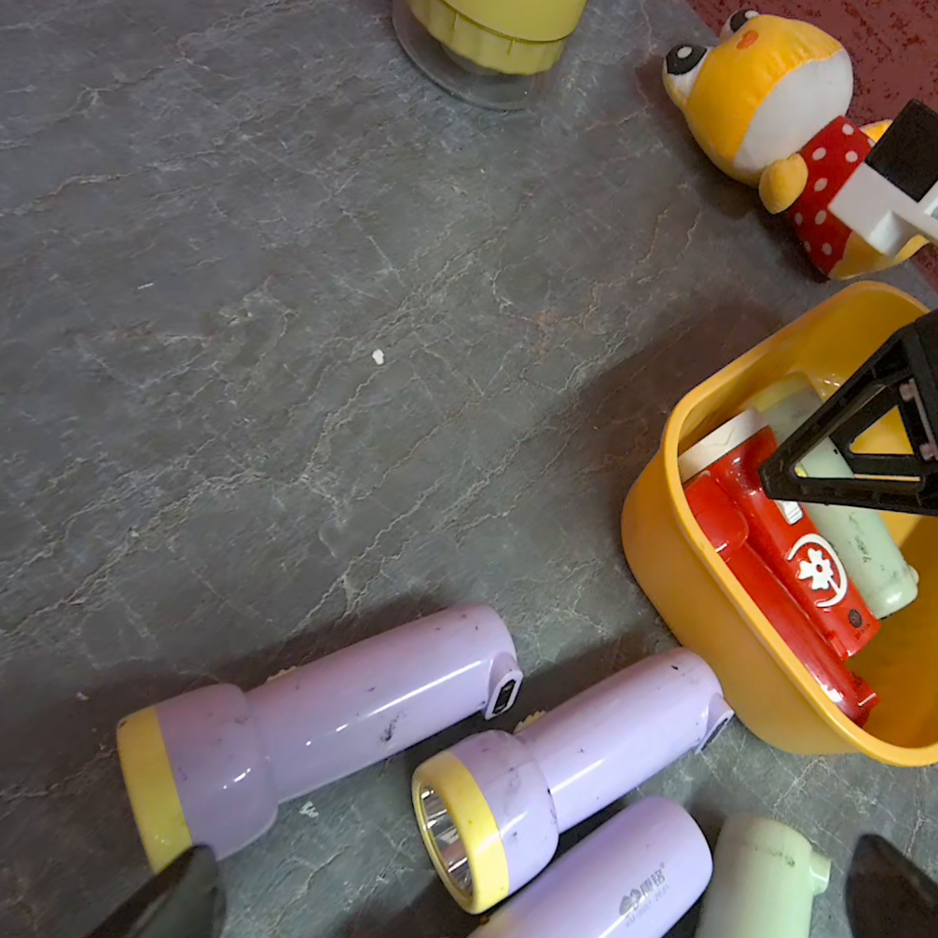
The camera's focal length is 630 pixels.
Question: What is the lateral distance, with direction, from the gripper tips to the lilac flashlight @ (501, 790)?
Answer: Left by 1.0 centimetres

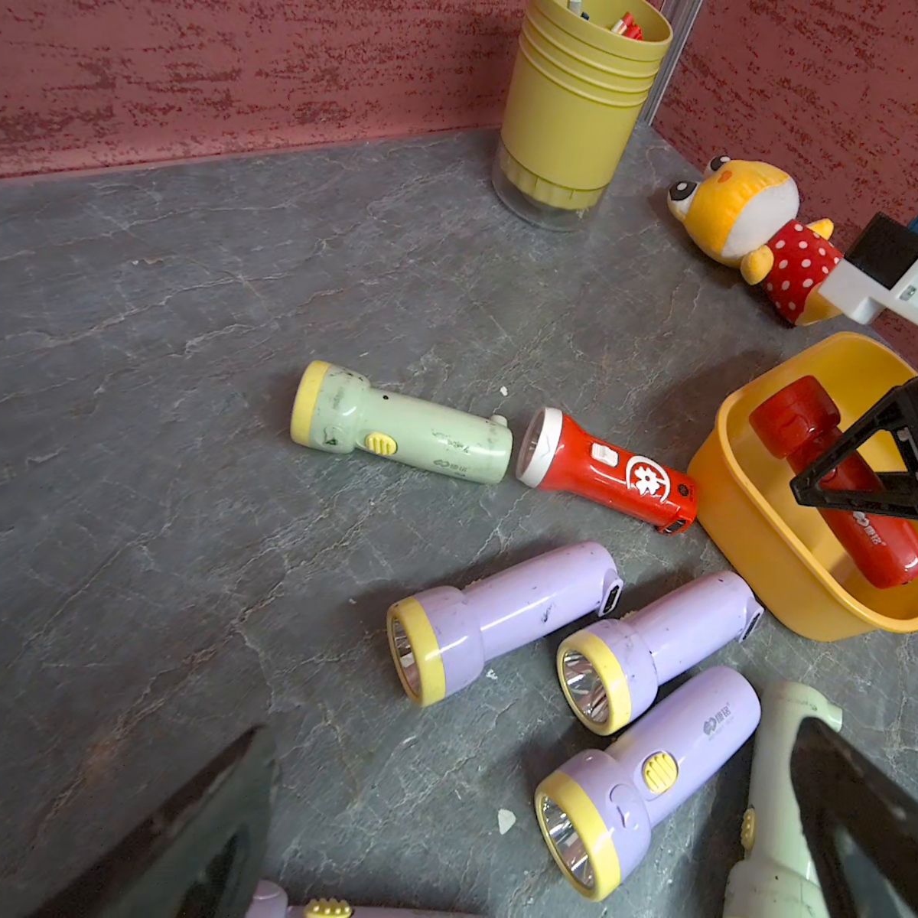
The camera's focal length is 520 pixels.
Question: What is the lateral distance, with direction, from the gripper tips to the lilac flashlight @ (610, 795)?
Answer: Right by 3.1 centimetres

